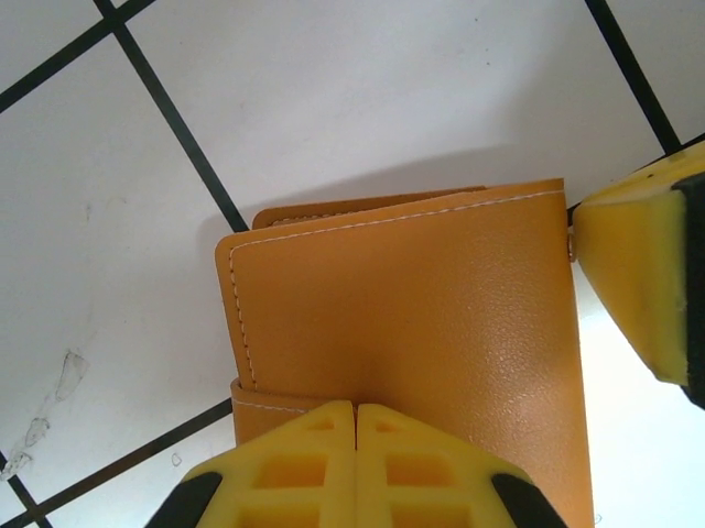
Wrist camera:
farther of the spot at x=375, y=425 and the spot at x=176, y=358	the spot at x=176, y=358
d_depth(the spot at x=39, y=510, the spot at x=621, y=308)	2 inches
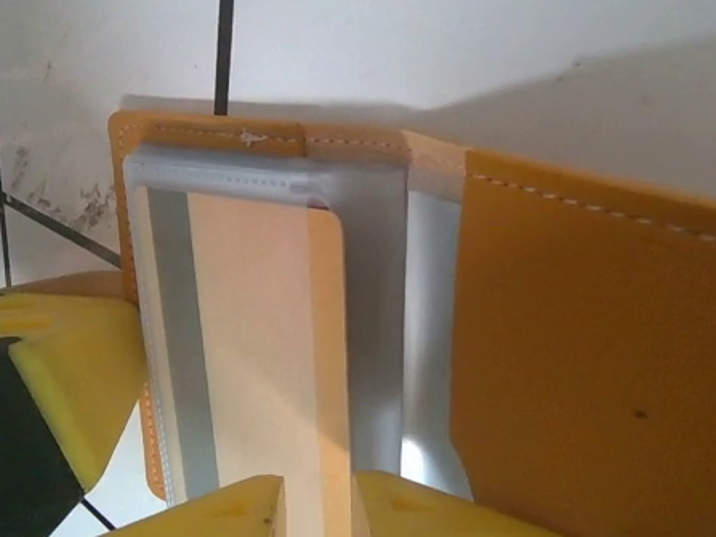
farther of the spot at x=321, y=31 and the spot at x=654, y=529	the spot at x=321, y=31
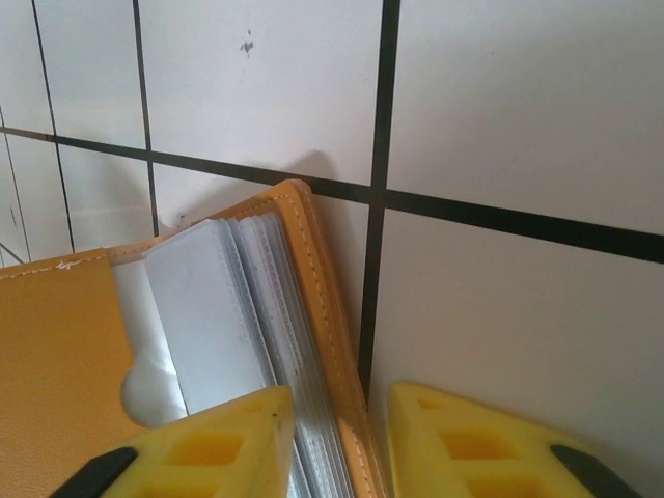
farther of the spot at x=83, y=184 and the spot at x=552, y=384	the spot at x=83, y=184
